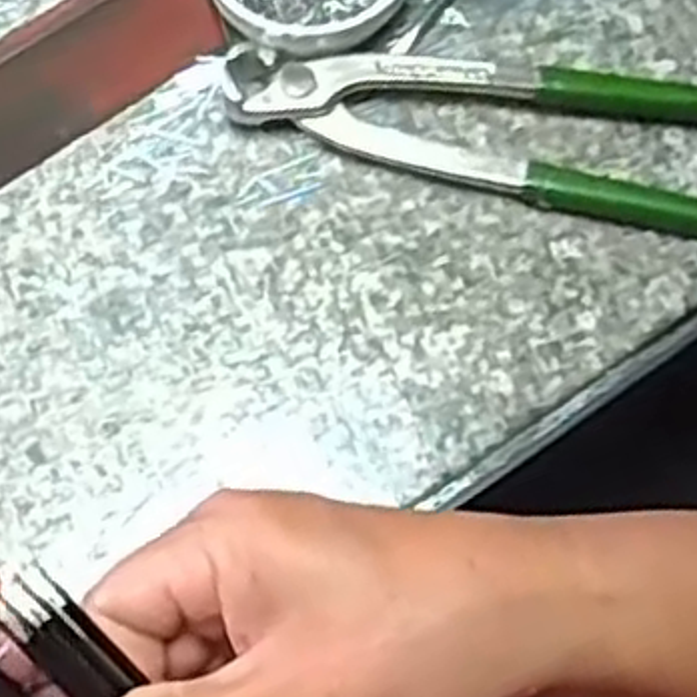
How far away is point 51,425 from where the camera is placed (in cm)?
37.5

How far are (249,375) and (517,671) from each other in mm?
132

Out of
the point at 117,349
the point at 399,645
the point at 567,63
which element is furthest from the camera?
the point at 567,63

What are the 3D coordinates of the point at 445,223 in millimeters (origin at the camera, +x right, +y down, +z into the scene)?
(31, -41, 402)

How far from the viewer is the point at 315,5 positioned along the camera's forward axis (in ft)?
1.36

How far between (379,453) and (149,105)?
0.470ft

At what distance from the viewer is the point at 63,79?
1.312 ft

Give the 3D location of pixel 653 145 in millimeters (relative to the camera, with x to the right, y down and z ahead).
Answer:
(102, -68, 415)

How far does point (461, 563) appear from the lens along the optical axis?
0.29 m

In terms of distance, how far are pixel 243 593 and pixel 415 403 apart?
0.351 feet

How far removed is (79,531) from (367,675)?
0.12 meters

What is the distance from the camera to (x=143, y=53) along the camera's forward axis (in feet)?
1.35

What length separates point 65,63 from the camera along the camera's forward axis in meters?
0.40

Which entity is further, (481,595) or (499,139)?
(499,139)

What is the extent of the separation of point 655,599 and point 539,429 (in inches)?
3.67

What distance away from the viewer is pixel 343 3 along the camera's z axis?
0.41 meters

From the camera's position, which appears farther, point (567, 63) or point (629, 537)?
point (567, 63)

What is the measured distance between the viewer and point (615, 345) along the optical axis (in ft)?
1.28

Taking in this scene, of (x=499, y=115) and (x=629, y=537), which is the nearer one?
(x=629, y=537)

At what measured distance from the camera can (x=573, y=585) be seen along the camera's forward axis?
0.29 meters

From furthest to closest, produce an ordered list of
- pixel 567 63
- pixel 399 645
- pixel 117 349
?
pixel 567 63 → pixel 117 349 → pixel 399 645

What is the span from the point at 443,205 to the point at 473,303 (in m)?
0.04

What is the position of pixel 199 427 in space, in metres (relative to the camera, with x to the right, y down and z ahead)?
(-0.045, 0.024, 0.375)
